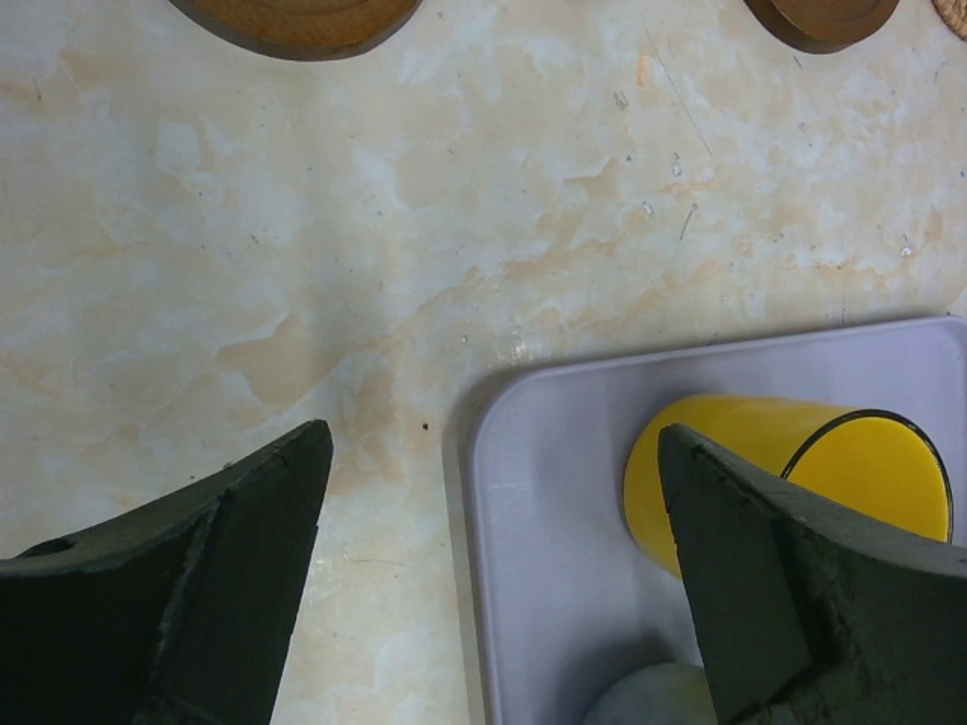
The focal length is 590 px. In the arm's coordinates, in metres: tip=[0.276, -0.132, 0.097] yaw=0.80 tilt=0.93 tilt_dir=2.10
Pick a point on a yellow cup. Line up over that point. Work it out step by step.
Yellow cup: at (871, 461)
Where the gripper would land: (424, 416)
Gap right in the image ≈ 0.157 m
Gap up in the image ≈ -0.016 m
Image right, in the arm's axes = (cos(yaw), sin(yaw)) = (cos(0.80), sin(0.80)) = (0.697, 0.717)
Image up, in the arm's axes = (-sin(yaw), cos(yaw)) = (-0.717, 0.697)
Move = gap right · image right + gap up · image up = 0.157 · (0.697, 0.717) + (-0.016) · (-0.717, 0.697) = (0.121, 0.101) m
Target = tip + move = (0.276, -0.132) + (0.121, 0.101) = (0.397, -0.031) m
Length of the move = √(0.121² + 0.101²) = 0.158 m
Lined up before moving (within 0.02 m)? 0.158 ≥ 0.02, so no
